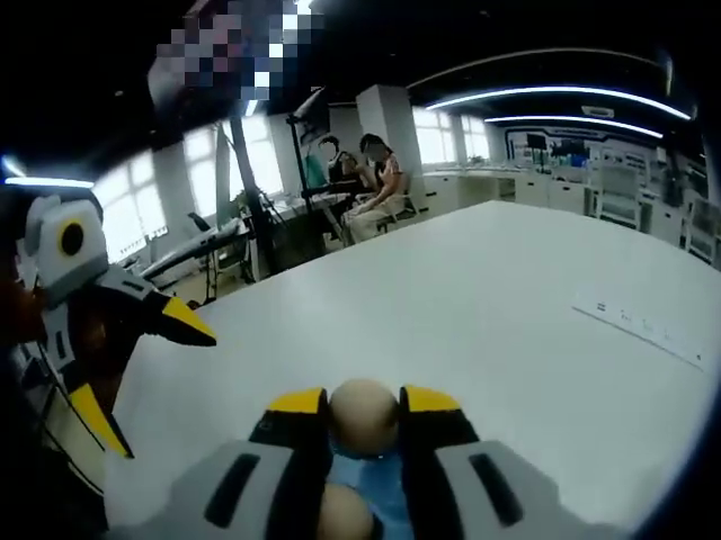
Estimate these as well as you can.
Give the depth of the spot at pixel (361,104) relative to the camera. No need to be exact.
12 feet
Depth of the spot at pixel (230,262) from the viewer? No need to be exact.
6 feet
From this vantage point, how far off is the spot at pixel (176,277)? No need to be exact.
11 feet
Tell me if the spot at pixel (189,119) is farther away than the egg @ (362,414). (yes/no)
Yes
